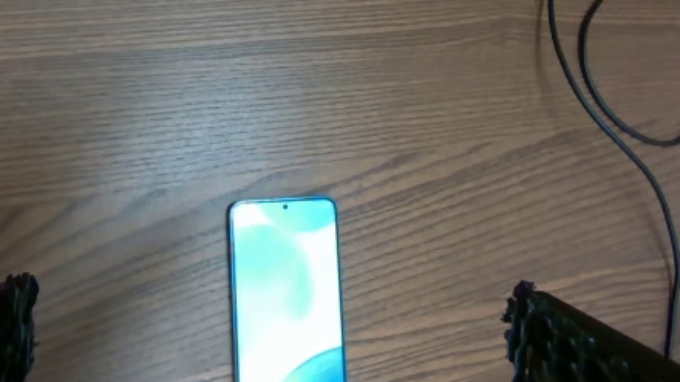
lateral correction for the phone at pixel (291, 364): Right.
the phone vert. offset from the gripper's centerline, wrist cam: 20.7 cm down.
remaining TCP advance to the phone: 15.7 cm.
